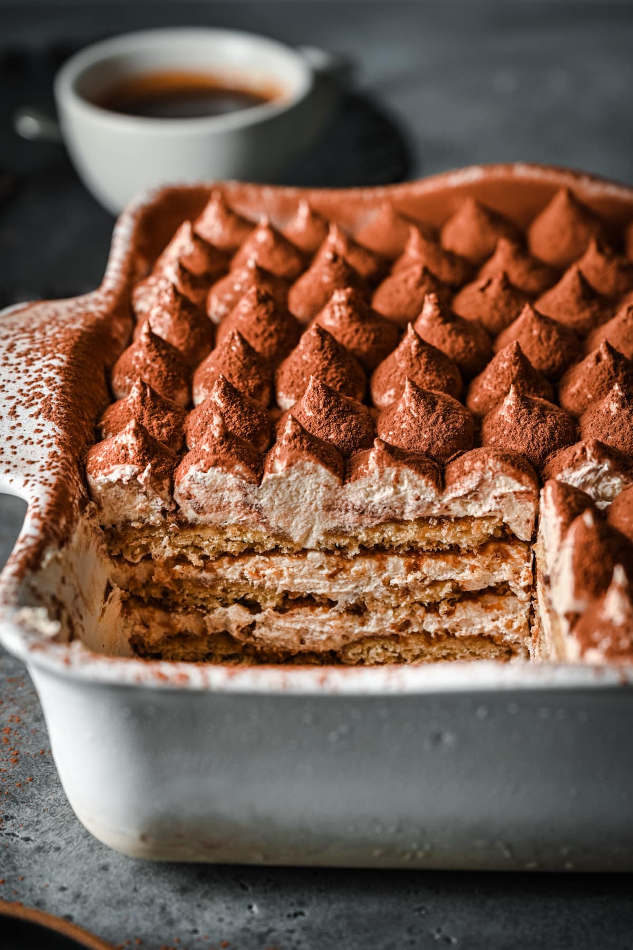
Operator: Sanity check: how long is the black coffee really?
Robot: Somewhere around 6.9 centimetres.
